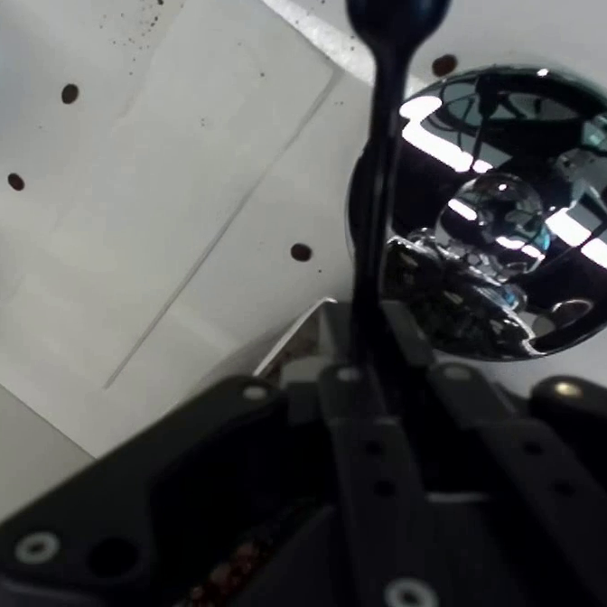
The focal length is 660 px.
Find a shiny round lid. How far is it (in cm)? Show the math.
Location: (527, 228)
Edges: (511, 359), (543, 68)
Apparent span = √((543 - 511)² + (359 - 68)²) = 293 px
Real span ≈ 12.4 cm
Depth = focal length × real span / apparent span = 660 × 12.4 / 293 = 27.9 cm
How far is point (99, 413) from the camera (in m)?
0.416
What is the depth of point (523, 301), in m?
0.288
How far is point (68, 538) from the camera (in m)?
0.087
